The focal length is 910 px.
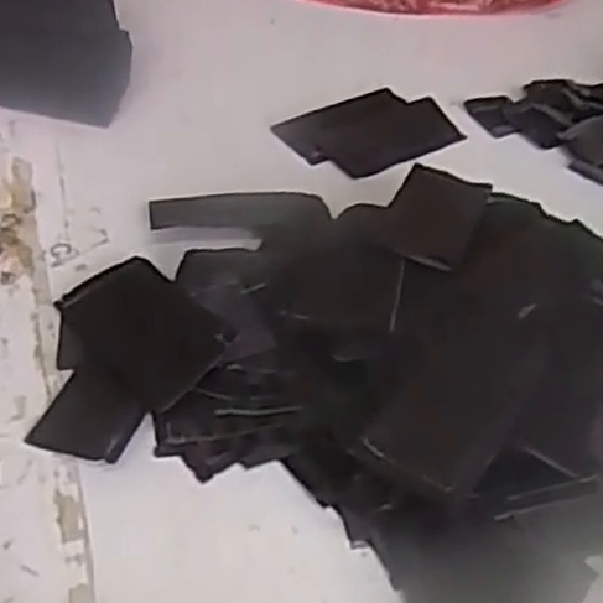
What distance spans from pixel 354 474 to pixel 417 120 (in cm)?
35.5

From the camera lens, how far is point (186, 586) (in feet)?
1.412

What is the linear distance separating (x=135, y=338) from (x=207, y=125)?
25.0cm

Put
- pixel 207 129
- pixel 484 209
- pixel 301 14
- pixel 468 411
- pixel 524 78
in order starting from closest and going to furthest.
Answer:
pixel 468 411, pixel 484 209, pixel 207 129, pixel 524 78, pixel 301 14

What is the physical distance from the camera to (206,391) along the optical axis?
0.486m

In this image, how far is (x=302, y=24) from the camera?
83.5 cm

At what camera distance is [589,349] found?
46.0 cm

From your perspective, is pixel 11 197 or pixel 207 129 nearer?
pixel 11 197

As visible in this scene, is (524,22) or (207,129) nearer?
(207,129)

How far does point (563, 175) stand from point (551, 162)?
0.050ft

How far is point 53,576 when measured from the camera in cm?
43.1

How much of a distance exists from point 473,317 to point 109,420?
18.6 cm

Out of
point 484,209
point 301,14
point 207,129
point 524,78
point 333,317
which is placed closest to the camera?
point 333,317

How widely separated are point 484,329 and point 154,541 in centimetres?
18.2

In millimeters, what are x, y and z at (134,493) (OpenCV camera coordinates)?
(-78, 89, 463)

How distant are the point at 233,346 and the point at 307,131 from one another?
0.826ft

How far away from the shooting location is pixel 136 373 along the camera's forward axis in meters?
0.491

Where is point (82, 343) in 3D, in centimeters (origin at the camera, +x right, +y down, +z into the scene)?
(-11.8, 2.1, 51.8)

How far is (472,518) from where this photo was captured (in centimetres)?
44.8

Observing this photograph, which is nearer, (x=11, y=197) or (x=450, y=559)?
(x=450, y=559)

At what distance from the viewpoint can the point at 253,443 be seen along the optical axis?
1.565 ft

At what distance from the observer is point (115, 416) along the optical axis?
47.2cm

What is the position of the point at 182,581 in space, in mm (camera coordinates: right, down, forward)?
(-51, 121, 432)
